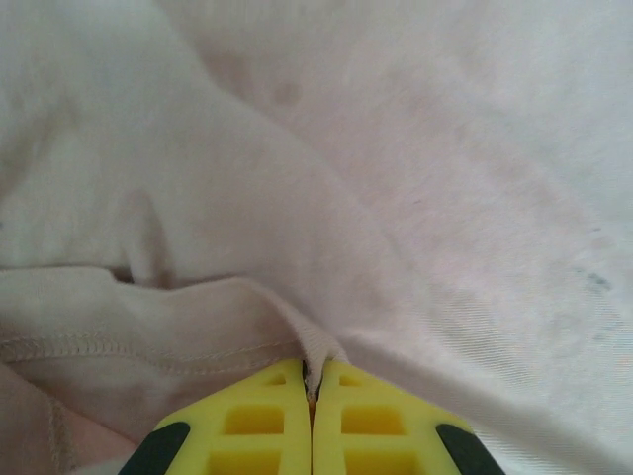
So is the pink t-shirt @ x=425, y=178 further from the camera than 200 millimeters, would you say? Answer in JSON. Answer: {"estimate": false}
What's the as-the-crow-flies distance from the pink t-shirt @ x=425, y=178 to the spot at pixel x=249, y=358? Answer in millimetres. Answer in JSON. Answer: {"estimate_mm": 74}
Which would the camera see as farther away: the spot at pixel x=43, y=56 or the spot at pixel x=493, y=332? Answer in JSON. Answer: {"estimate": "spot at pixel x=493, y=332"}
